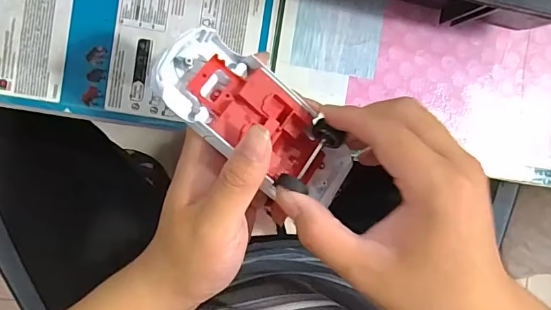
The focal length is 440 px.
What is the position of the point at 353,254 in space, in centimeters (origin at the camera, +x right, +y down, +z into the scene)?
(4.0, 5.1, 22.5)

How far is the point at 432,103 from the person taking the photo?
361 mm

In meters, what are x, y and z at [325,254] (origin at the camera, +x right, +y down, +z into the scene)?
(0.026, 0.052, 0.227)

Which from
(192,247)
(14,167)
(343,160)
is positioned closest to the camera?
(192,247)

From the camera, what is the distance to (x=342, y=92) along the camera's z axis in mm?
354

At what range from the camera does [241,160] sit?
23.0 centimetres

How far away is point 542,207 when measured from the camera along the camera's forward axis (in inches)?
36.86

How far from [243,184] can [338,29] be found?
18.1cm

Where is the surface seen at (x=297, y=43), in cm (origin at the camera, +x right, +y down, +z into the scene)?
(1.7, -8.9, 34.8)

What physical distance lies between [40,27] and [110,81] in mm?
63

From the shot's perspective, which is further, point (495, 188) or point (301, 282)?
point (495, 188)

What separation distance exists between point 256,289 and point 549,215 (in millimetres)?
827

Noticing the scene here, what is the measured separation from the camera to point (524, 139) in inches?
14.71

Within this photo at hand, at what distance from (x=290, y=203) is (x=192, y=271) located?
0.067 metres

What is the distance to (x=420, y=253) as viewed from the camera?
0.212 m

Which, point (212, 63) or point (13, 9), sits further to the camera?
point (13, 9)

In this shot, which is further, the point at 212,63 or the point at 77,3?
the point at 77,3

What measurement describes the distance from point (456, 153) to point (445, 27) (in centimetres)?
17.9

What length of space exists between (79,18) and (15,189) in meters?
0.228

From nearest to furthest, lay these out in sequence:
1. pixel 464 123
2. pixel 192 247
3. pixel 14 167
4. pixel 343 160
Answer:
pixel 192 247, pixel 343 160, pixel 464 123, pixel 14 167

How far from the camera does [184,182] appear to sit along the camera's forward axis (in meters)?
0.248

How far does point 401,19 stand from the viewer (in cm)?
35.5

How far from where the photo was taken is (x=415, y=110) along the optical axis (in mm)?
235
